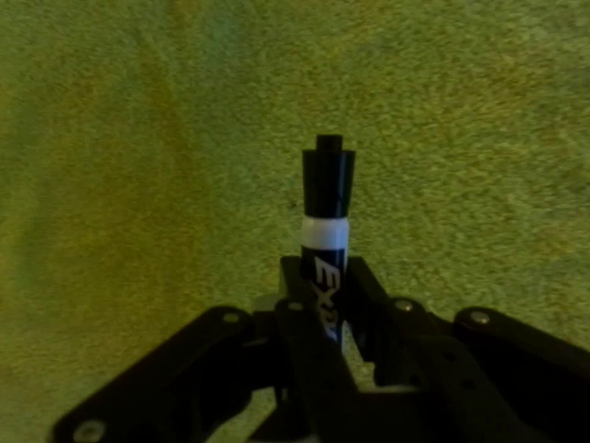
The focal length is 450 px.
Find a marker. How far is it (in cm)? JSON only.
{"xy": [329, 162], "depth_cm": 14.6}
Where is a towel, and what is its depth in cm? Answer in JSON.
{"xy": [88, 128], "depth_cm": 21.8}
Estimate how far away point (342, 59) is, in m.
0.188
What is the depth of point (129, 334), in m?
0.237
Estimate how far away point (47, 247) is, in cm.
23.7
